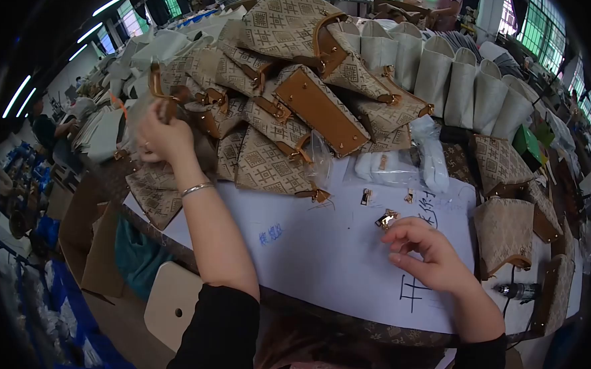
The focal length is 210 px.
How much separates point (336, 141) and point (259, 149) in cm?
14.5

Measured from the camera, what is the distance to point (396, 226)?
0.791 feet

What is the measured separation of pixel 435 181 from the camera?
0.356m

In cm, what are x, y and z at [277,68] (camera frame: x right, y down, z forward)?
(-3.2, -20.7, 32.4)

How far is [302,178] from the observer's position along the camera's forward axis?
391 mm

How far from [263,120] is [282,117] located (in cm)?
3.3

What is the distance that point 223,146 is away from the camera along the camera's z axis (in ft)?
1.298

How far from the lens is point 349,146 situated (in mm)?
389

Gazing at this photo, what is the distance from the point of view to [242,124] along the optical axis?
1.417 ft

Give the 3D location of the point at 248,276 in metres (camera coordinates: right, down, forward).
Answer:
(-0.072, 0.140, 0.287)

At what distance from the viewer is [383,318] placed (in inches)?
10.56

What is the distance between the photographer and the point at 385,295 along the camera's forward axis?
289 millimetres

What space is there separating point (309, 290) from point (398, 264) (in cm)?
16.3

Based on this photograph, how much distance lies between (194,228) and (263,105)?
233 mm

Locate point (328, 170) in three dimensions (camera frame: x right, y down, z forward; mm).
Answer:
(65, -29, 404)

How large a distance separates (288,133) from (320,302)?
296 millimetres

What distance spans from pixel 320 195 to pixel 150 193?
39.2 cm

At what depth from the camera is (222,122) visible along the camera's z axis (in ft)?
1.234
